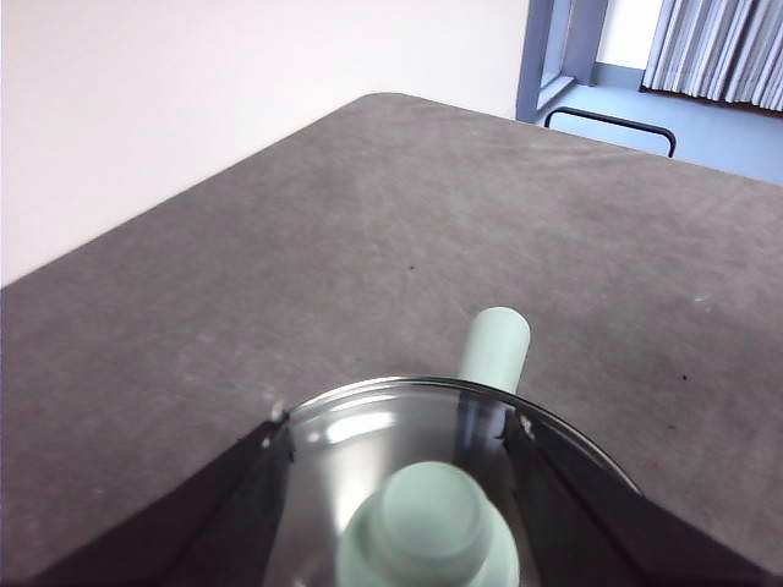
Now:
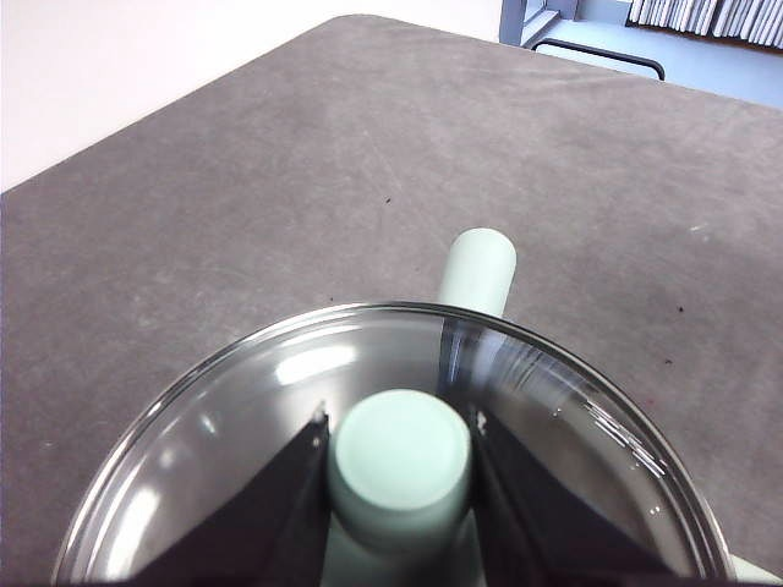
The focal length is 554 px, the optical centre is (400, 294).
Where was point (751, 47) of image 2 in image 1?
[762, 112]
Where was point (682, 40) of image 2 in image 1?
[694, 106]
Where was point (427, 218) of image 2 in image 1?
[447, 285]
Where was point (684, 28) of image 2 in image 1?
[696, 94]
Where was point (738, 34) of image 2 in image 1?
[749, 100]
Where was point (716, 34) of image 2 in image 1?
[728, 100]
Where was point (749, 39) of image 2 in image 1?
[760, 105]
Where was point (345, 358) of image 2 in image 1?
[378, 423]
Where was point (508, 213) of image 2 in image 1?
[522, 281]
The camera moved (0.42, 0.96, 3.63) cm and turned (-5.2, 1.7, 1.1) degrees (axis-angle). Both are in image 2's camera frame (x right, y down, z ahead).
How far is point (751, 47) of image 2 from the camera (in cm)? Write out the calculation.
Same point in image 1: (762, 112)
Lens distortion: small
Corrected for the turn = (762, 112) rotated by (5.2, -1.7, -1.1) degrees = (747, 52)
Parallax in y = 52 - 47 = 5 px, too small to triangulate
Depth: about 260.9 cm
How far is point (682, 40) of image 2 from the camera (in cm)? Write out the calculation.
Same point in image 1: (694, 106)
Lens distortion: small
Corrected for the turn = (694, 106) rotated by (5.2, -1.7, -1.1) degrees = (679, 46)
Parallax in y = 46 - 40 = 6 px, too small to triangulate
Depth: about 272.4 cm
